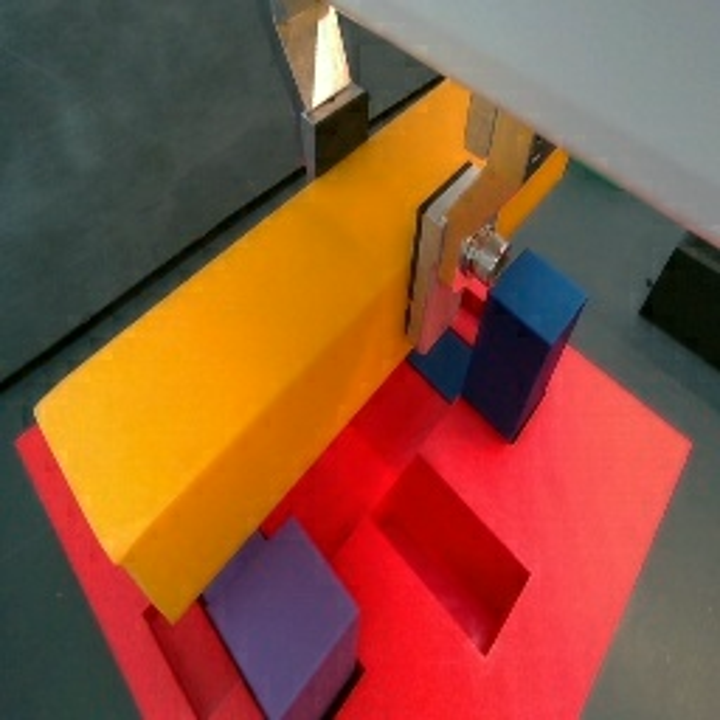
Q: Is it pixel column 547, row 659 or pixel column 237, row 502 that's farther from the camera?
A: pixel column 547, row 659
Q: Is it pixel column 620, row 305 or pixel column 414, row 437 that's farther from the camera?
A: pixel column 620, row 305
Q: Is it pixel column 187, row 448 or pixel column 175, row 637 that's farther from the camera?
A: pixel column 175, row 637
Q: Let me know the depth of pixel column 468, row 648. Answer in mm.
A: about 167 mm
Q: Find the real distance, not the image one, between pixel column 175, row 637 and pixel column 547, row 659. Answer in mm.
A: about 146 mm
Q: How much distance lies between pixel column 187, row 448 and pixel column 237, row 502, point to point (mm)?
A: about 18 mm
